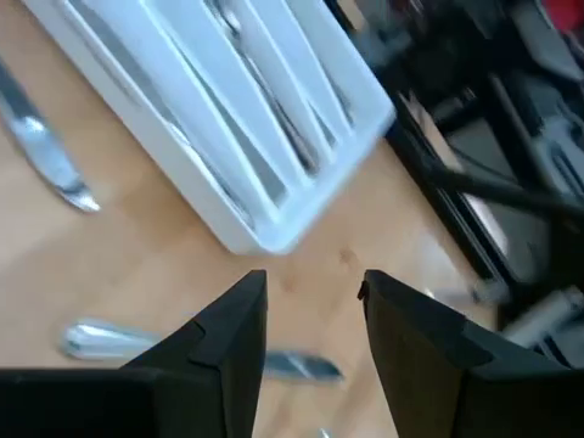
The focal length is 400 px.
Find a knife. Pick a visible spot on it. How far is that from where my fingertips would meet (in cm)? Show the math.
Where the fingertips would meet: pixel (318, 291), depth ≈ 11.0 cm
Knife: pixel (39, 141), depth ≈ 23.6 cm
Forward = object depth - fingertip depth = 23.6 - 11.0 = 12.6 cm
Right of the fingertips ≈ -15.6 cm
Down from the fingertips ≈ -6.8 cm
Total distance = √(forward² + right² + down²) = √(12.6² + (-15.6)² + (-6.8)²) = 21.2 cm
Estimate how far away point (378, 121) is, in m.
0.435
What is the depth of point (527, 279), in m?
0.552
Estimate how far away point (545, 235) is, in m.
0.557
